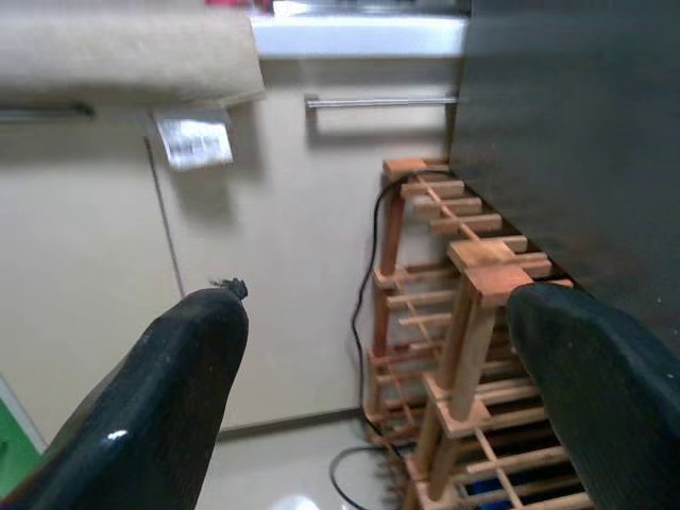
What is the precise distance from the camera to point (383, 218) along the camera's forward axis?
61.4cm

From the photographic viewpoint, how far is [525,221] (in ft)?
1.301

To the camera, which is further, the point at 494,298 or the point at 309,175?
the point at 309,175

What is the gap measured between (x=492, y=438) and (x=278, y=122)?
43.4 centimetres

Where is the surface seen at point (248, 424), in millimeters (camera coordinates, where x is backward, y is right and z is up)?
(-849, -185, -325)

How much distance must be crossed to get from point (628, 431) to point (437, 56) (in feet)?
1.680

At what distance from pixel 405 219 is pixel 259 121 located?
0.799 feet

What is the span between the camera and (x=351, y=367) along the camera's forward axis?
0.816 m

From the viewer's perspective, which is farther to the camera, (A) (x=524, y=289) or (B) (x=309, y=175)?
(B) (x=309, y=175)

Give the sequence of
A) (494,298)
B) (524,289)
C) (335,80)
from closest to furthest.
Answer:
1. (524,289)
2. (494,298)
3. (335,80)

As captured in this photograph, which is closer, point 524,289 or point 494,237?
point 524,289

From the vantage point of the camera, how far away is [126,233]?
0.544 metres

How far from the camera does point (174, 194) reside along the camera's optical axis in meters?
0.529

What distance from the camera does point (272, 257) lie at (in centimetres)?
62.1

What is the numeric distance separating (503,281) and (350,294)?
1.216 feet

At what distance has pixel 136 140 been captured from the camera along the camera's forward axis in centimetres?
47.6

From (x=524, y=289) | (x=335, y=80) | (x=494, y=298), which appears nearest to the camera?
(x=524, y=289)

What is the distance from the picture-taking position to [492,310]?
363 millimetres

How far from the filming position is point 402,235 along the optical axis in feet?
2.095

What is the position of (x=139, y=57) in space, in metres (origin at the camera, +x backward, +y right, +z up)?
(-0.401, -0.189, 0.188)

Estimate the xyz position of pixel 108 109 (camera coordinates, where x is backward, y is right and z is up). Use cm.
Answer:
(-44.8, -24.3, 15.5)

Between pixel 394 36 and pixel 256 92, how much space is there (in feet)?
0.547

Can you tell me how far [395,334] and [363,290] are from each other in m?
0.111
